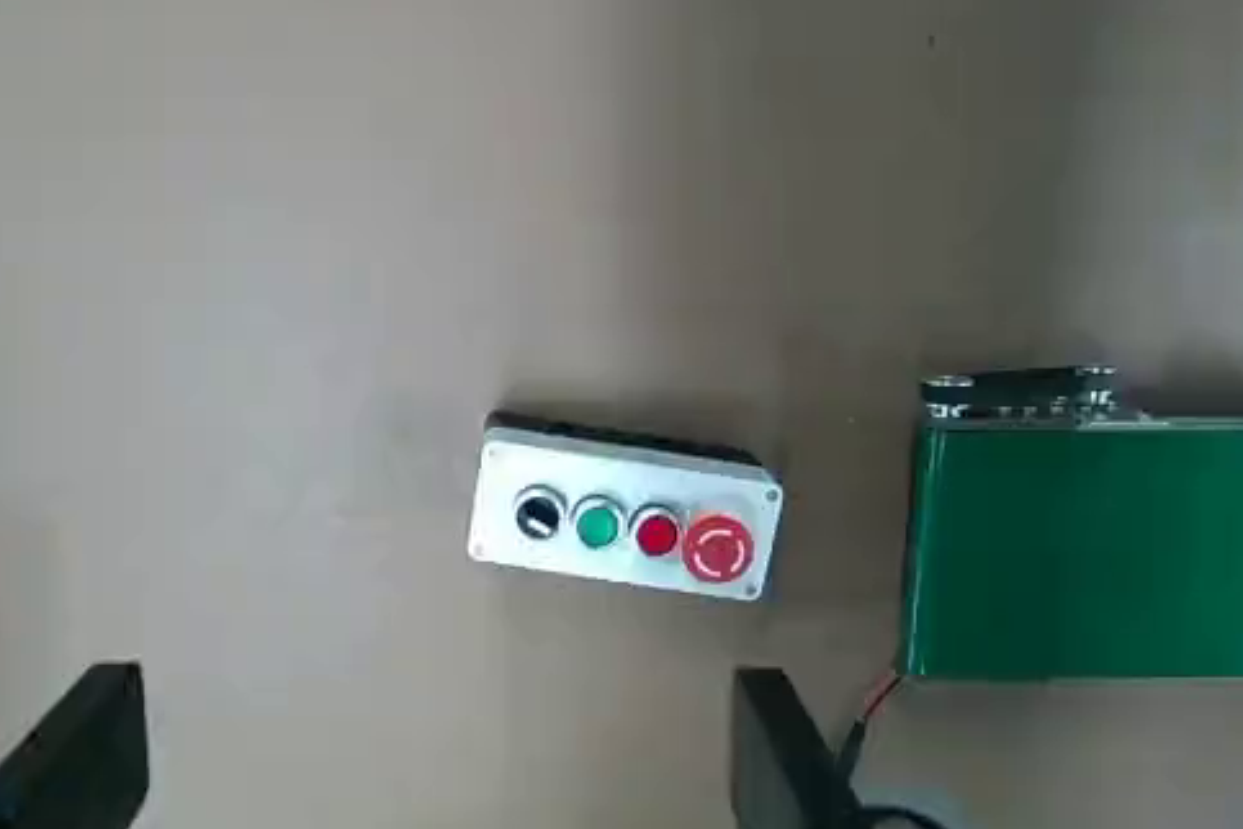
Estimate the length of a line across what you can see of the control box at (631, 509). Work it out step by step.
True size ≈ 16.9 cm
Opposite edges: (478, 484), (775, 533)
Apparent size = √((775 - 478)² + (533 - 484)²) = 301 px
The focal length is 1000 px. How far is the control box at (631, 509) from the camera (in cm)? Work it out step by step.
Depth = focal length × true size / apparent size = 1000 × 16.9 / 301 = 56.1 cm
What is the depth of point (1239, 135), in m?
0.58
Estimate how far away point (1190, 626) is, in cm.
57.3
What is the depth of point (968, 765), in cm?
66.5
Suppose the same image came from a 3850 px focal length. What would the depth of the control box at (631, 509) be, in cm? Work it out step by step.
Depth = focal length × true size / apparent size = 3850 × 16.9 / 301 = 216.2 cm
